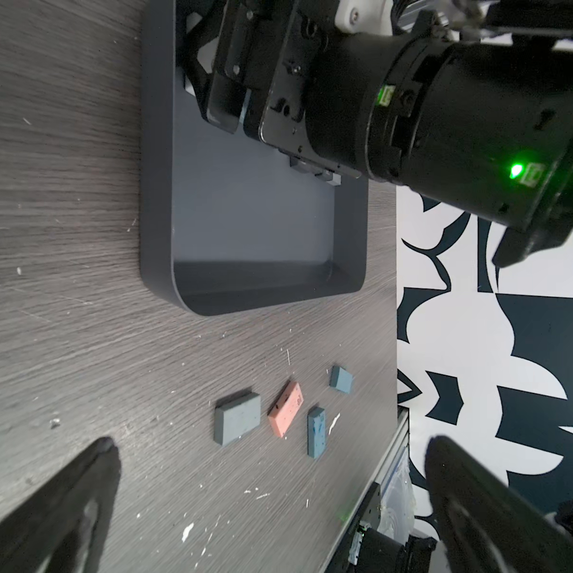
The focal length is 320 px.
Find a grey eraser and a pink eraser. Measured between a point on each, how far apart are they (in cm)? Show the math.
Grey eraser: at (237, 416), depth ≈ 25.2 cm
Pink eraser: at (284, 410), depth ≈ 30.8 cm
Gap across the image ≈ 4.5 cm
Depth gap = 30.8 - 25.2 = 5.6 cm
Total distance = √(gap across the image² + depth gap²) = √(4.5² + 5.6²) = 7.2 cm
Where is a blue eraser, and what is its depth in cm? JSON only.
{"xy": [316, 434], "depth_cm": 36.4}
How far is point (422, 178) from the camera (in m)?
0.126
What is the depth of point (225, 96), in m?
0.148
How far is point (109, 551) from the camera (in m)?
0.182
